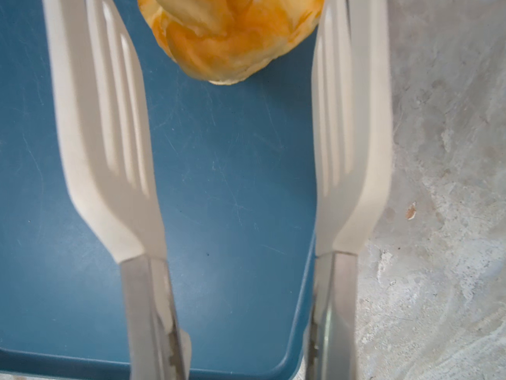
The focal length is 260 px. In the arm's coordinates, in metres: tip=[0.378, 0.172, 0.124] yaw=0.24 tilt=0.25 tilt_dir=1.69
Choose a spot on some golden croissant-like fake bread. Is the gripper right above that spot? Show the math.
Golden croissant-like fake bread: pixel (226, 21)
Going straight down, the gripper lands at: (235, 264)
Offset right in the image ~ -0.003 m
Offset up in the image ~ 0.116 m
Image right, in the arm's axes = (cos(yaw), sin(yaw)) = (cos(0.24), sin(0.24)) = (0.971, 0.238)
Image up, in the arm's axes = (-sin(yaw), cos(yaw)) = (-0.238, 0.971)
Move = offset right * image right + offset up * image up = -0.003 * (0.971, 0.238) + 0.116 * (-0.238, 0.971) = (-0.031, 0.112) m
Goal = tip + move = (0.378, 0.172) + (-0.031, 0.112) = (0.347, 0.284) m
Length of the move = sqrt((-0.031)**2 + 0.112**2) = 0.116 m
Lined up (within 0.02 m)? 0.116 >= 0.02, so no
